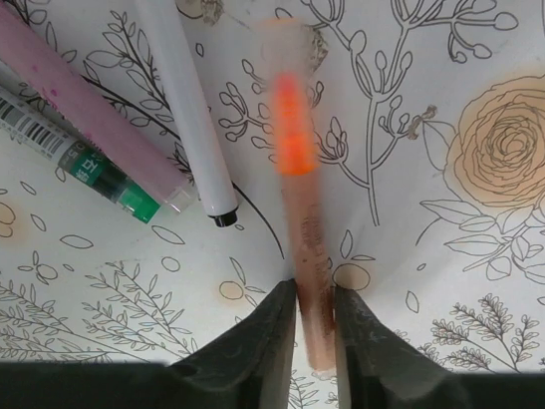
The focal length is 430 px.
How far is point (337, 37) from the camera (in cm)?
11.0
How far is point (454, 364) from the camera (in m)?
0.166
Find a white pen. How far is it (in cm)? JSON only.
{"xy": [217, 195], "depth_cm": 12.4}
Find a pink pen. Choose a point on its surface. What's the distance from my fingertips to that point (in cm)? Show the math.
Where the fingertips would meet: pixel (317, 298), depth ≈ 14.9 cm
Pink pen: pixel (21, 49), depth ≈ 10.4 cm
Ahead = object depth − fingertip depth = 10.4 − 14.9 = -4.5 cm
Right of the fingertips ≈ -7.2 cm
Down from the fingertips ≈ -6.7 cm
Total distance = √(ahead² + right² + down²) = √((-4.5)² + (-7.2)² + (-6.7)²) = 10.8 cm
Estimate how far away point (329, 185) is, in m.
0.131
